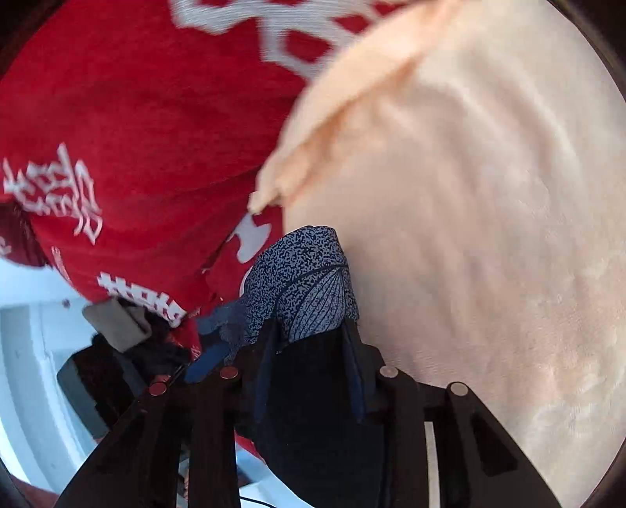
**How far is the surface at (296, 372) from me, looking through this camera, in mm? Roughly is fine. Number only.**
111

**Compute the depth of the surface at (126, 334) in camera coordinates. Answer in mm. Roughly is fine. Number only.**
697

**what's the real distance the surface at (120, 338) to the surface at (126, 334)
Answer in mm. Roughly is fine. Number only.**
54

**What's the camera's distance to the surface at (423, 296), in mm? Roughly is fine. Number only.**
119

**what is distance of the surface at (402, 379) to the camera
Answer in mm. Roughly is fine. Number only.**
73

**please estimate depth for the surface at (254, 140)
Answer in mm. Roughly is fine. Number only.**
176

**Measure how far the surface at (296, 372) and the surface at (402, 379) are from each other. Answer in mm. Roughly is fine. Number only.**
56

